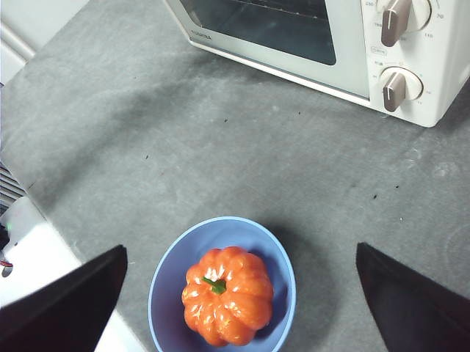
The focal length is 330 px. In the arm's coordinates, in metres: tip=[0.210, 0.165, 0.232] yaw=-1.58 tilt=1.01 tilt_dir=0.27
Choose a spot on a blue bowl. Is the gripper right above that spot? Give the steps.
Blue bowl: pixel (280, 312)
Going straight down, the gripper lands at: (335, 333)
Gap right in the image: about -0.043 m
Gap up in the image: about 0.018 m
Image right, in the arm's axes = (cos(yaw), sin(yaw)) = (cos(-1.58), sin(-1.58)) = (-0.009, -1.000)
Image up, in the arm's axes = (-sin(yaw), cos(yaw)) = (1.000, -0.009)
Move = gap right * image right + gap up * image up = -0.043 * (-0.009, -1.000) + 0.018 * (1.000, -0.009) = (0.018, 0.043) m
Goal = tip + move = (0.210, 0.165) + (0.018, 0.043) = (0.228, 0.208) m
Distance to move = sqrt(0.018^2 + 0.043^2) = 0.047 m
Lined up (within 0.02 m)? 0.047 >= 0.02, so no
